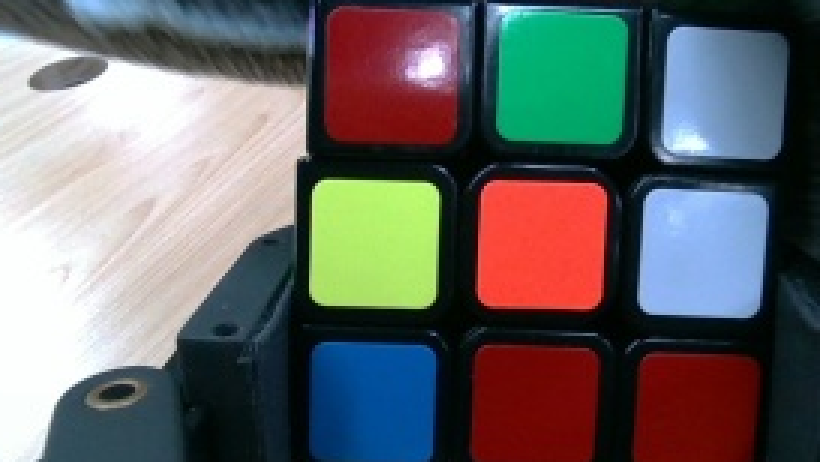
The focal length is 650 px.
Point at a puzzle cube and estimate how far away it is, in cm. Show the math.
Position in the image: (539, 235)
Opposite edges: (298, 229), (772, 253)
Apparent size = √((772 − 298)² + (253 − 229)²) = 475 px
Actual size ≈ 6.1 cm
Distance from the camera = focal length × actual size / apparent size = 650 × 6.1 / 475 = 8.3 cm
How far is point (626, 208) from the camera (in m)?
0.083
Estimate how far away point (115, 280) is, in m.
0.265
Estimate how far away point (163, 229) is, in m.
0.288
